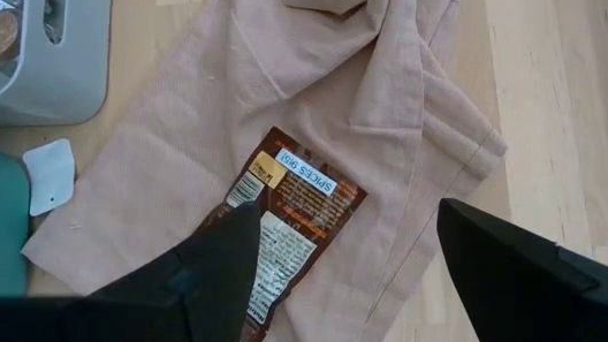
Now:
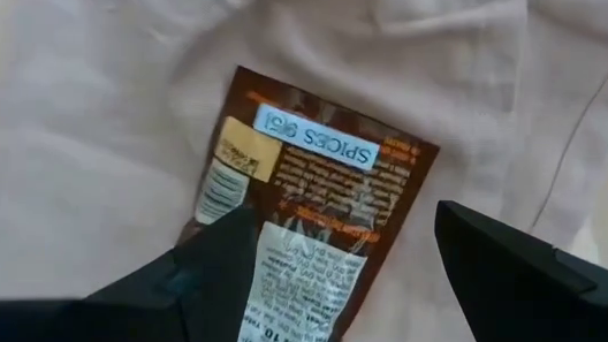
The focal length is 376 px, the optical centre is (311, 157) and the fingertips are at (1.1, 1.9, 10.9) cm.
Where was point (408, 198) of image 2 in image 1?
[345, 217]
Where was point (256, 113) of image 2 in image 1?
[278, 152]
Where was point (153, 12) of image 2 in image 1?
[242, 90]
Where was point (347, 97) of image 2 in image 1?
[326, 156]
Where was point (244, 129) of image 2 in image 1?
[269, 158]
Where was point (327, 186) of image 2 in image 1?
[305, 198]
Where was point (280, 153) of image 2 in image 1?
[285, 175]
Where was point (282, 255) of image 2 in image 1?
[270, 232]
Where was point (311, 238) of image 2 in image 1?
[289, 226]
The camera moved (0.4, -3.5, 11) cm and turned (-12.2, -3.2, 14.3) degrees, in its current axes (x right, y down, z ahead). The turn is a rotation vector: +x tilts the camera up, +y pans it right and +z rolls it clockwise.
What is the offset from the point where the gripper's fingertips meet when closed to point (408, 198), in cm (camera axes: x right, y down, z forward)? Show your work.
Same point in image 1: (345, 217)
Lens distortion: small
Corrected for the turn = (345, 217) rotated by (12.2, 3.2, -14.3) degrees = (370, 125)
Disparity in y = 125 - 198 = -73 px
Pixels from centre = 125 - 157 = -32 px
Depth = (focal length * move down - pixels from centre * move ahead) / disparity = (376 * (-3.5) - (-32) * 11) / (-73) = (-1316 - (-352)) / (-73) = -964 / (-73) = 13.2 cm
Right of the camera = (x - centre x) * depth / focal length = (408 - 311) * 13.2 / 376 = 3.4 cm
Down from the camera = (y - centre y) * depth / focal length = (198 - 157) * 13.2 / 376 = 1.4 cm
From the fingertips = (right, down, depth) - fingertips = (3.4, 1.4, 13.2) - (1.1, 1.9, 10.9) = (2.3, -0.5, 2.3) cm
Would closing now pinch that exact spot? no
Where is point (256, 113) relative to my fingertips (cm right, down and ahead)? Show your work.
Same point in image 1: (278, 152)
Lens distortion: small
Corrected for the turn = (278, 152) rotated by (12.2, 3.2, -14.3) degrees = (288, 77)
Disparity in y = 77 - 113 = -36 px
Pixels from centre = 77 - 157 = -80 px
Depth = (focal length * move down - pixels from centre * move ahead) / disparity = (376 * (-3.5) - (-80) * 11) / (-36) = (-1316 - (-880)) / (-36) = -436 / (-36) = 12.1 cm
Right of the camera = (x - centre x) * depth / focal length = (256 - 311) * 12.1 / 376 = -1.8 cm
Down from the camera = (y - centre y) * depth / focal length = (113 - 157) * 12.1 / 376 = -1.4 cm
From the fingertips = (right, down, depth) - fingertips = (-1.8, -1.4, 12.1) - (1.1, 1.9, 10.9) = (-2.9, -3.3, 1.2) cm
Would closing now pinch that exact spot? no
